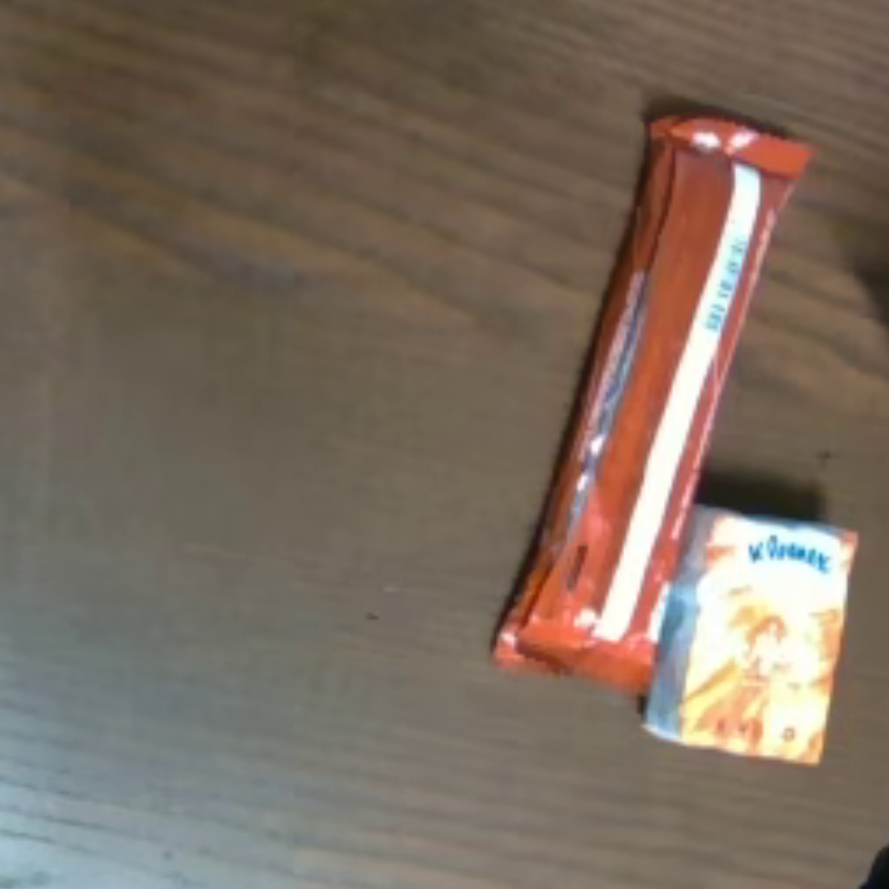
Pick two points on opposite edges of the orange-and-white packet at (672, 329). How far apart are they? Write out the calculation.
Real size ~ 17.7 cm
Endpoints: (570, 671), (734, 125)
Size in the image = sqrt((734 - 570)**2 + (671 - 125)**2) = 570 px
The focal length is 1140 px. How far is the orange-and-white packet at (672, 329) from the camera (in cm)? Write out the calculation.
Distance = focal length * real size / size in the image = 1140 * 17.7 / 570 = 35.4 cm
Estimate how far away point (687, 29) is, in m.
0.363
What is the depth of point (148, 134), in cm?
33.1
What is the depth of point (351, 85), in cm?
34.2
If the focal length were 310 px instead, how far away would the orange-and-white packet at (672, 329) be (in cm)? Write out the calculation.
Distance = focal length * real size / size in the image = 310 * 17.7 / 570 = 9.6 cm
